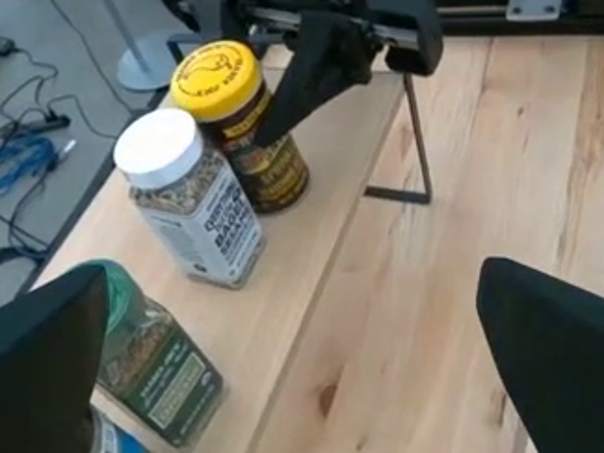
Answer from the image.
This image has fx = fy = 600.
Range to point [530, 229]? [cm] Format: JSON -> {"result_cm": 51.5}
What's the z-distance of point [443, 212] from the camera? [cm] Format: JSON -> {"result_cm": 54.6}
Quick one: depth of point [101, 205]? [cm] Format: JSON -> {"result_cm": 44.0}
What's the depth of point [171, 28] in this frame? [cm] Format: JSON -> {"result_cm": 233.9}
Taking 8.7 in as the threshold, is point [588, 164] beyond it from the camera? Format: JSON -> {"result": true}
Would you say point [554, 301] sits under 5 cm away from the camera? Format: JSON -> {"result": false}
